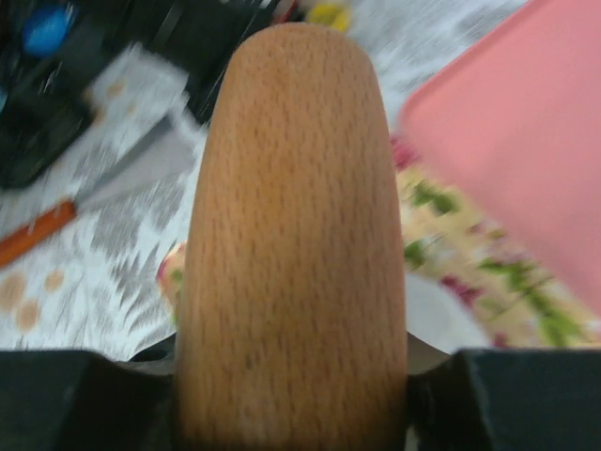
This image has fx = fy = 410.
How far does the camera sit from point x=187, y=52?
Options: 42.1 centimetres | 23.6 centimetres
23.6 centimetres

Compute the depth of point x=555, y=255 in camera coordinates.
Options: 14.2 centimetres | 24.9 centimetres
24.9 centimetres

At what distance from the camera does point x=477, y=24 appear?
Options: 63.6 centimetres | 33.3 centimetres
33.3 centimetres

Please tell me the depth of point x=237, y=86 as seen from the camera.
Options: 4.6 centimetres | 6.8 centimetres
6.8 centimetres

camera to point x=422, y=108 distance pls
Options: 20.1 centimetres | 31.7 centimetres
31.7 centimetres

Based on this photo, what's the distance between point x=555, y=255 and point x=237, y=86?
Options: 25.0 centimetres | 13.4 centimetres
25.0 centimetres

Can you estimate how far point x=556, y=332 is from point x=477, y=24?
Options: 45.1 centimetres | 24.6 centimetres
24.6 centimetres

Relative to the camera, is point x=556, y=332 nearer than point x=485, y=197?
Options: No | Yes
Yes

